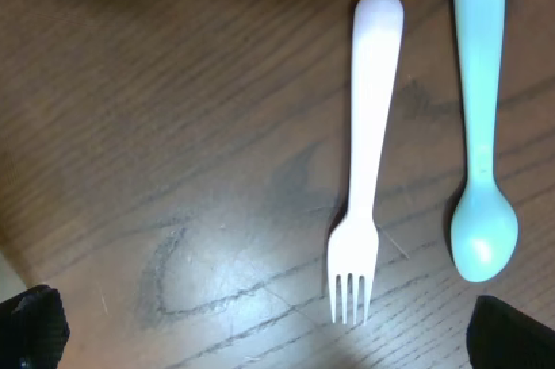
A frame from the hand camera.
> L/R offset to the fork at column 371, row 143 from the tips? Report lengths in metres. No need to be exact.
Approximately 0.05 metres to the right.
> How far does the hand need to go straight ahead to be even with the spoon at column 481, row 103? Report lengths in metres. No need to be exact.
About 0.13 metres.
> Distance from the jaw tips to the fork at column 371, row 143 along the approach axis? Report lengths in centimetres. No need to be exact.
Approximately 12 centimetres.
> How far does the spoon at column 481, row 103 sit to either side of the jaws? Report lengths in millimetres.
It's 102 millimetres to the right.
